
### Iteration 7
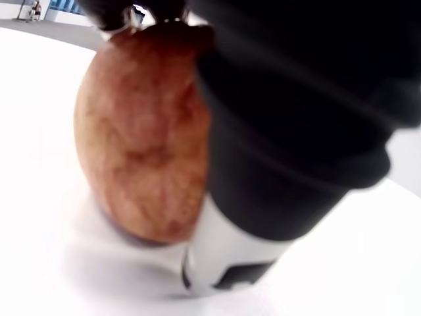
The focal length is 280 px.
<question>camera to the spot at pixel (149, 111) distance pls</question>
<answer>The z-distance from the camera to the spot at pixel (149, 111) is 89 mm.</answer>

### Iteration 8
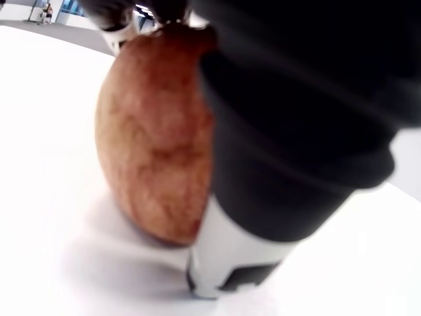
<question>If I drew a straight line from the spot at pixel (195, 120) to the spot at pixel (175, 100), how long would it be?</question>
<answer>The straight-line distance between the spot at pixel (195, 120) and the spot at pixel (175, 100) is 10 mm.</answer>

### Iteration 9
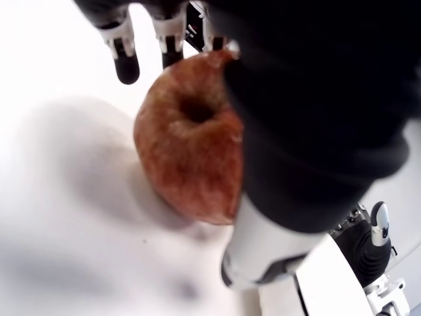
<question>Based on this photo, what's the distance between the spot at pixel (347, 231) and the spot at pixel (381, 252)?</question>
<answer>Going straight from the spot at pixel (347, 231) to the spot at pixel (381, 252) covers 62 mm.</answer>
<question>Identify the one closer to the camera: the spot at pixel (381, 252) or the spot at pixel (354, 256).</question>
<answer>Between the spot at pixel (381, 252) and the spot at pixel (354, 256), the one closer to the camera is the spot at pixel (381, 252).</answer>
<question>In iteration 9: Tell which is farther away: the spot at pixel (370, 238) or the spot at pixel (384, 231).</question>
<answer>Between the spot at pixel (370, 238) and the spot at pixel (384, 231), the object deeper in the scene is the spot at pixel (370, 238).</answer>

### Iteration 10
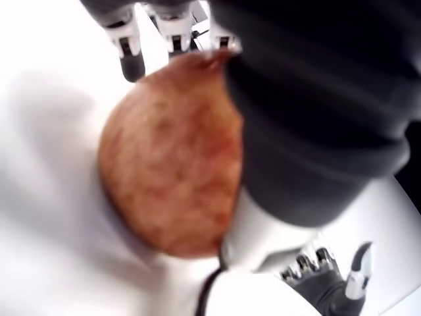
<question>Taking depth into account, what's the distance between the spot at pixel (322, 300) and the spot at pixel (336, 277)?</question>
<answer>The real-world distance between the spot at pixel (322, 300) and the spot at pixel (336, 277) is approximately 27 mm.</answer>
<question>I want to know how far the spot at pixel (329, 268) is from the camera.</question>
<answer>Along the camera's viewing axis, the spot at pixel (329, 268) is 212 mm out.</answer>
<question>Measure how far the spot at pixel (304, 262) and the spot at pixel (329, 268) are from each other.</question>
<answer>The 3D distance between the spot at pixel (304, 262) and the spot at pixel (329, 268) comes to 29 mm.</answer>
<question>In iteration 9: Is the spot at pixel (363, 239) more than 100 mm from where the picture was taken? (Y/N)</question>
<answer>Y</answer>
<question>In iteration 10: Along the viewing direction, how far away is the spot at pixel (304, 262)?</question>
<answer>The spot at pixel (304, 262) lies at roughly 237 mm from the camera.</answer>
